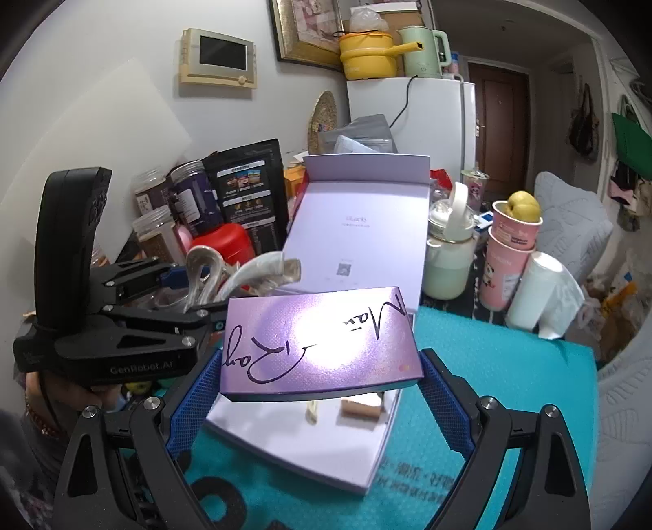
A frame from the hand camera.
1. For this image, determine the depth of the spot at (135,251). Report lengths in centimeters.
I'd say 34.2 centimeters.
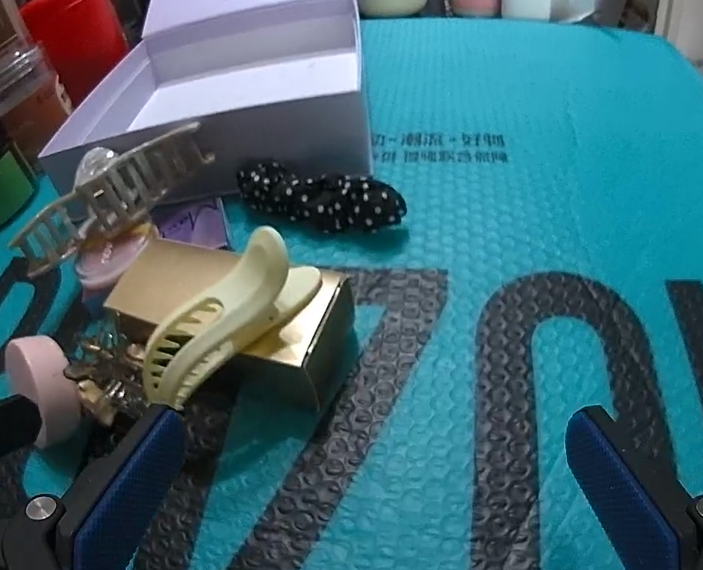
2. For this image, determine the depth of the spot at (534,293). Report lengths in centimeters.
I'd say 20.2 centimeters.
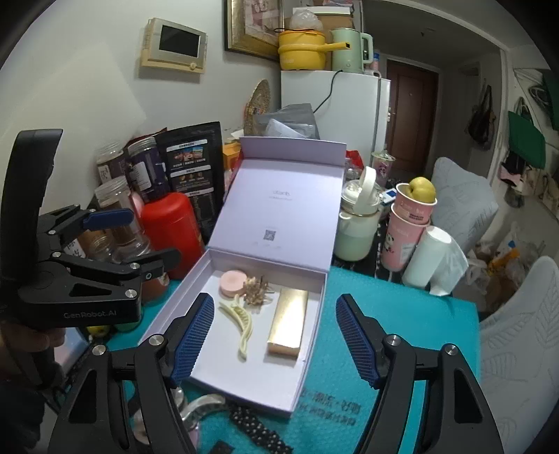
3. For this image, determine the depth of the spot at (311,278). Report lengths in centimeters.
I'd say 34.9 centimeters.
